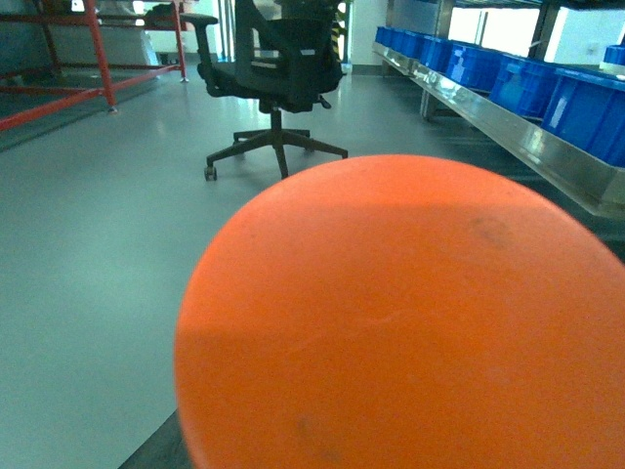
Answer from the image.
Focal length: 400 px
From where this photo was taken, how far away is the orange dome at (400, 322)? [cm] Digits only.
6.6
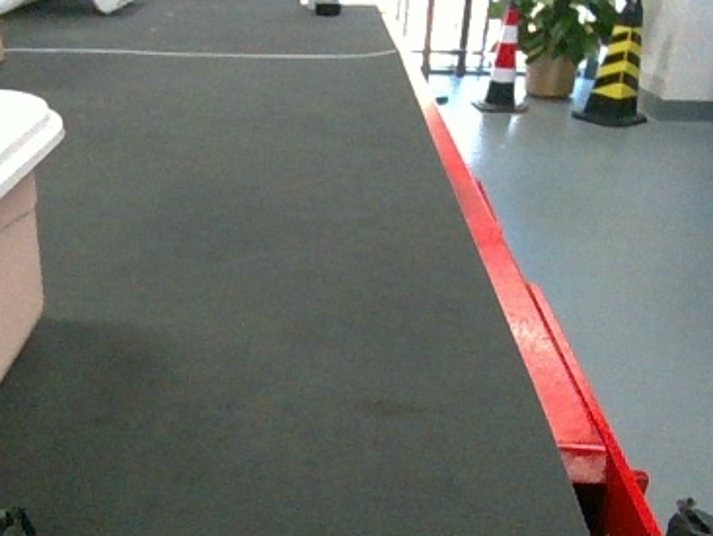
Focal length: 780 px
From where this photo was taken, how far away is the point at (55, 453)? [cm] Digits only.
42.6
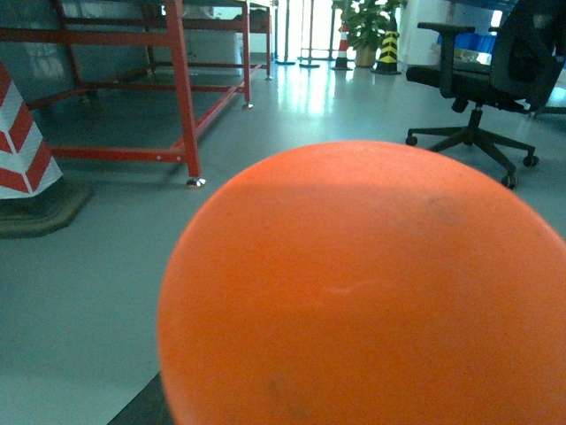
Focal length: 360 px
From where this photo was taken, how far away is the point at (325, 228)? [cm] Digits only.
7.3
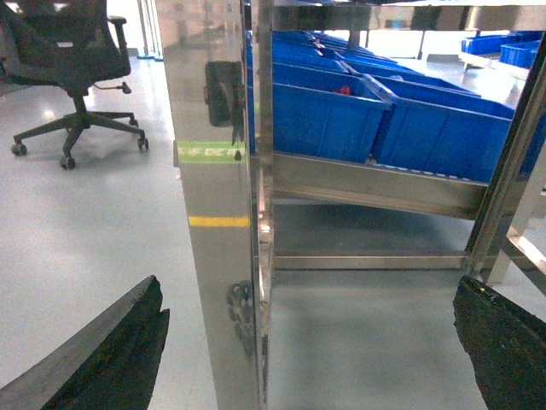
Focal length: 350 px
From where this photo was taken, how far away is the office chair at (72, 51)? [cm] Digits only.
144.1
